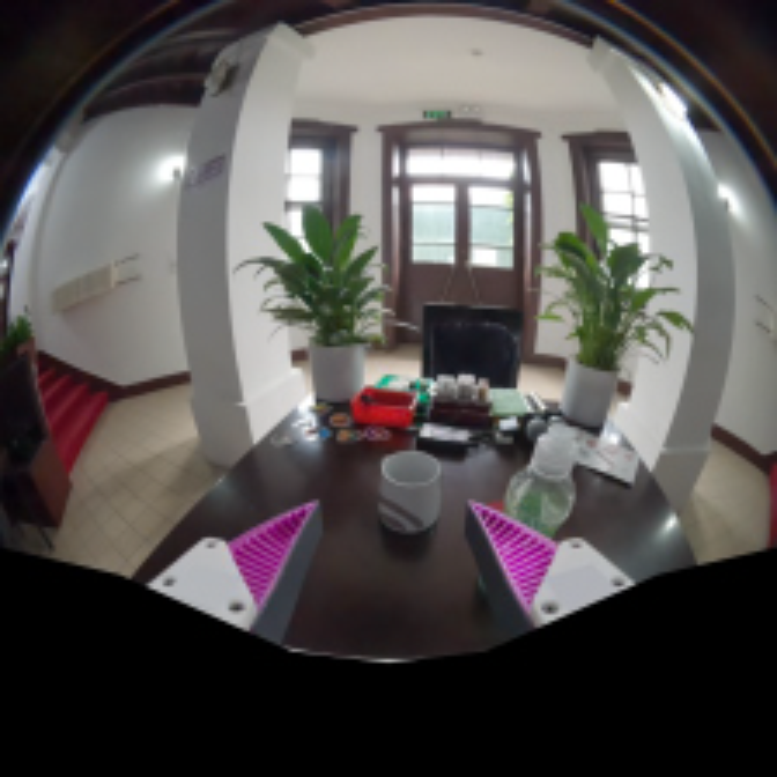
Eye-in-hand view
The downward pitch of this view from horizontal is 24°.
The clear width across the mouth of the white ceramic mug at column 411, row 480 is 7.7 centimetres.
